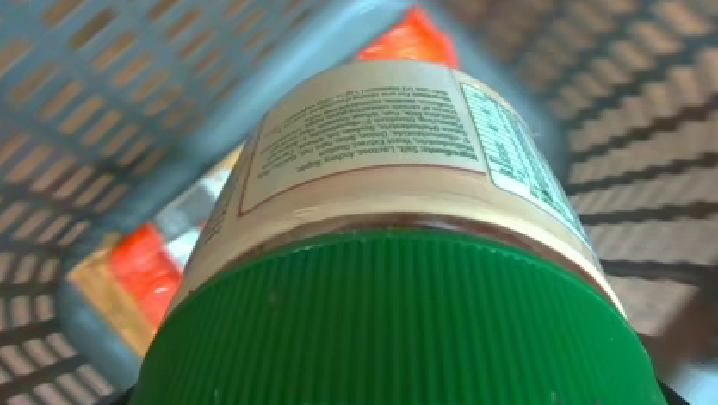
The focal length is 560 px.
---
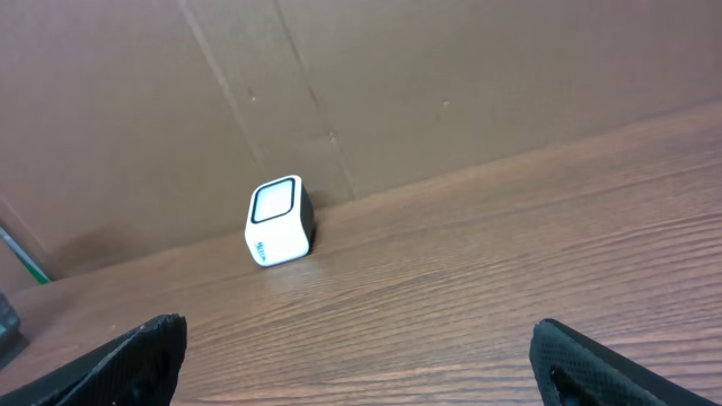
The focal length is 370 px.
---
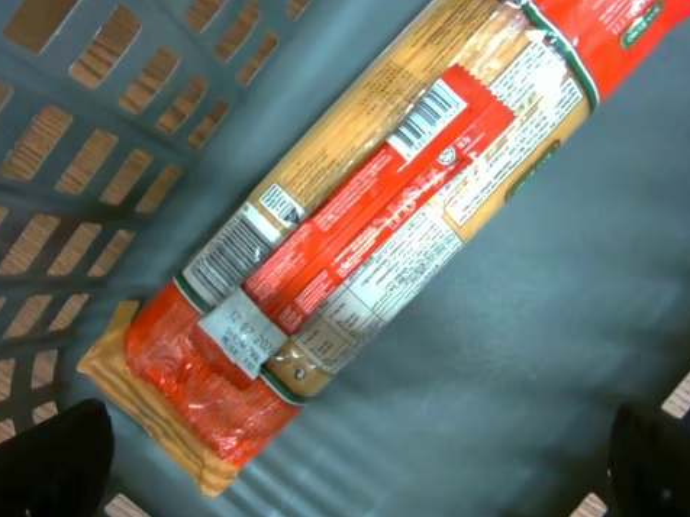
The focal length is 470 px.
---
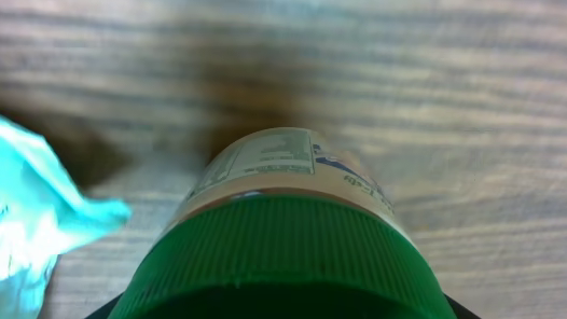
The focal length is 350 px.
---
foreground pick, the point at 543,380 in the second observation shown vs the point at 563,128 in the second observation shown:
the point at 543,380 in the second observation shown
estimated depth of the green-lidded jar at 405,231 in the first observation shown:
6.5 cm
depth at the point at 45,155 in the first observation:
30.8 cm
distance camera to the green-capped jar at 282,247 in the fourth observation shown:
5.2 cm
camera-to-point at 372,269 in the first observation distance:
6.0 cm
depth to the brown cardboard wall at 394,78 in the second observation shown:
55.6 cm
